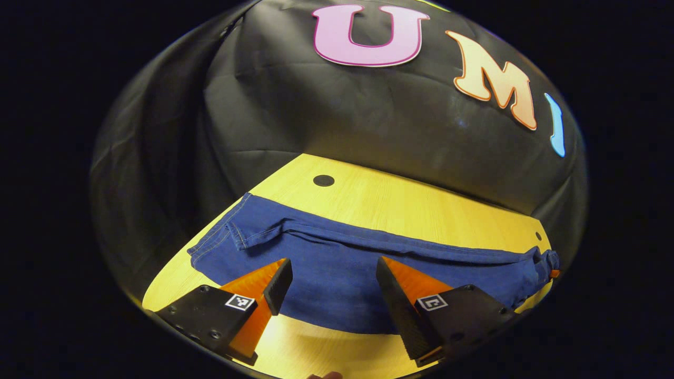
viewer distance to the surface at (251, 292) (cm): 7.6
